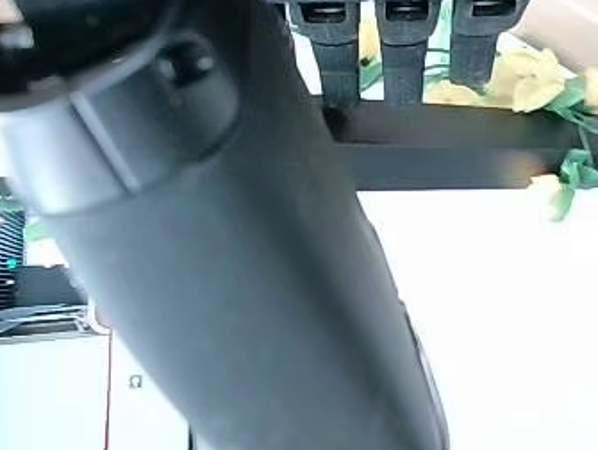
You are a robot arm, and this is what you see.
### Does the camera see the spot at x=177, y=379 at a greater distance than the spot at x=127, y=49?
Yes

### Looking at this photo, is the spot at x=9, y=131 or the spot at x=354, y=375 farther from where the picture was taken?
The spot at x=354, y=375

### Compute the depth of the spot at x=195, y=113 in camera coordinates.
~0.061 m

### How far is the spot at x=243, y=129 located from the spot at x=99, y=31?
~0.019 m

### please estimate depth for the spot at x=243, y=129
~0.064 m

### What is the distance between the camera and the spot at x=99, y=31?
~0.059 m

